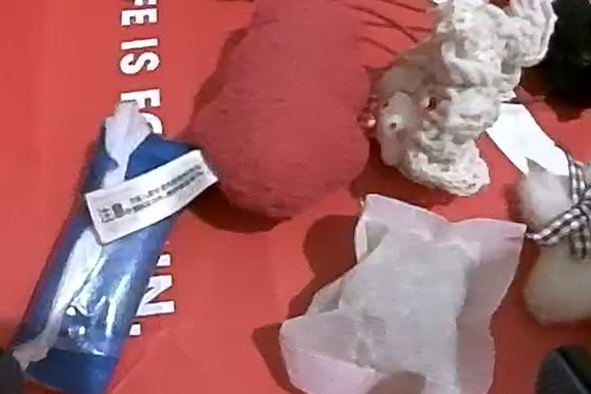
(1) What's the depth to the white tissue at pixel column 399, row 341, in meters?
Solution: 0.146 meters
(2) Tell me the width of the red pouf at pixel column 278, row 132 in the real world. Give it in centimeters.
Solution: 4.4 centimeters
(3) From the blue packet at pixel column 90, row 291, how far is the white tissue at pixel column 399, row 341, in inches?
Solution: 3.0 inches
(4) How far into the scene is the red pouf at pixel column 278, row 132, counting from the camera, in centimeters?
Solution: 16.1 centimeters
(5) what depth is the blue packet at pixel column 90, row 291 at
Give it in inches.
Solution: 5.9 inches
